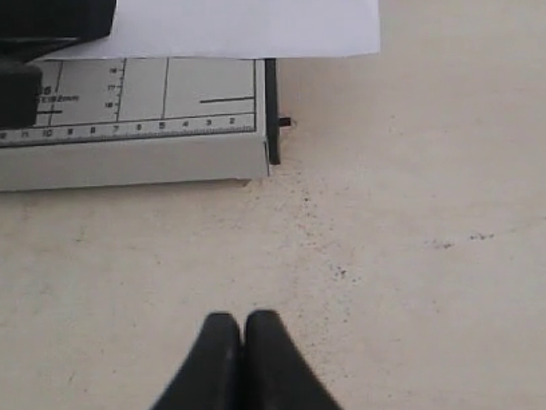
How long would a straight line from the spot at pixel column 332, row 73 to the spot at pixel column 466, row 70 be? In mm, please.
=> 65 millimetres.
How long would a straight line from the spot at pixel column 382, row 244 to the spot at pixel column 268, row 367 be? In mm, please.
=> 193 millimetres.
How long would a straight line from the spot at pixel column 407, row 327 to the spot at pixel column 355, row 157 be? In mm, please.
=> 84 millimetres.
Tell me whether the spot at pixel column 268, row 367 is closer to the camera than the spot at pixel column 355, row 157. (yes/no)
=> Yes.
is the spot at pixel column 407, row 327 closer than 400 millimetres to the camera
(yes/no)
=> Yes.
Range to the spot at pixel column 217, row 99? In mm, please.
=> 283 millimetres.
